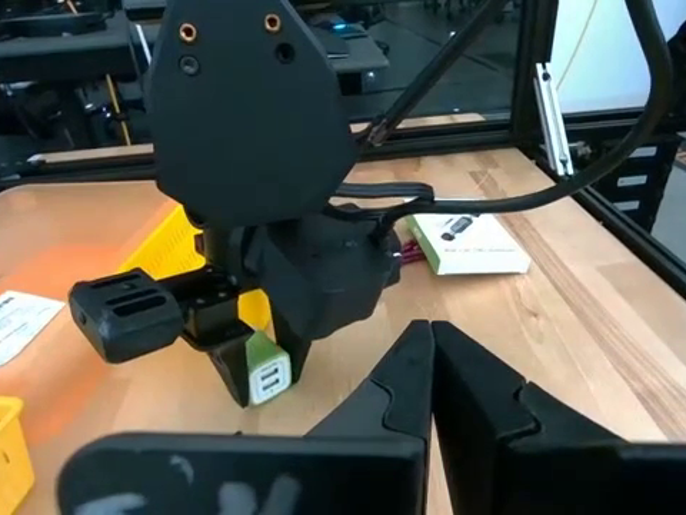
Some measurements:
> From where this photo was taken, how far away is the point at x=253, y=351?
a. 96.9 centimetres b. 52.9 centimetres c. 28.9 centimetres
c. 28.9 centimetres
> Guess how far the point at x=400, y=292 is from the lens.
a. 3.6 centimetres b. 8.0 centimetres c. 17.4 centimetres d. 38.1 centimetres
d. 38.1 centimetres
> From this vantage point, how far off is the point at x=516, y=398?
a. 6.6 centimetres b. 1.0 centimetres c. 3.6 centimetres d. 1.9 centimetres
a. 6.6 centimetres
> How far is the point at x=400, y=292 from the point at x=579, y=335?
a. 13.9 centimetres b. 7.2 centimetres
a. 13.9 centimetres
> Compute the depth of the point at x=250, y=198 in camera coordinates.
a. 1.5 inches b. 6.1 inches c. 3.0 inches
b. 6.1 inches
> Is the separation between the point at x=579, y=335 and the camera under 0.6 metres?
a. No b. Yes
b. Yes
